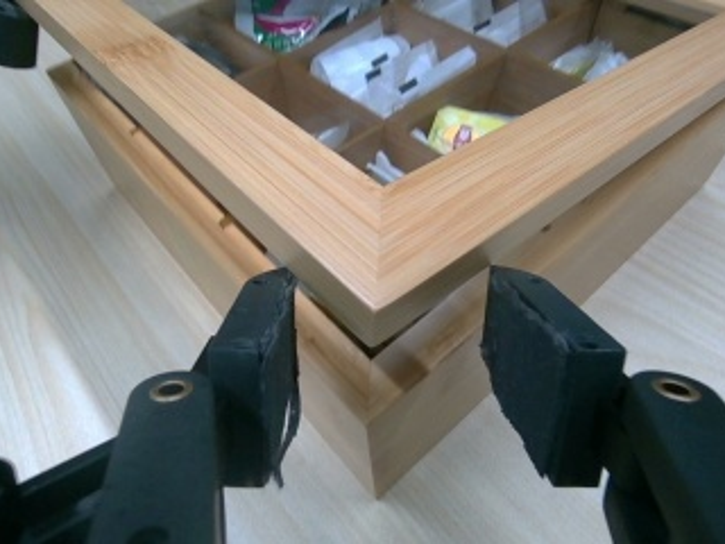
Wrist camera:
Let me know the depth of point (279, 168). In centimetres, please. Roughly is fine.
Its depth is about 10 centimetres.
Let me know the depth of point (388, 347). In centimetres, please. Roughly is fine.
Its depth is about 13 centimetres.
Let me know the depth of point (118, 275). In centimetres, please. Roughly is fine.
Its depth is about 24 centimetres.
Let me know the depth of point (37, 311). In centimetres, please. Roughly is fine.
Its depth is about 23 centimetres.
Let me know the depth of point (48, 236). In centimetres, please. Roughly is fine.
Its depth is about 26 centimetres.
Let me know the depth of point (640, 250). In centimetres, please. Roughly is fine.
Its depth is about 24 centimetres.
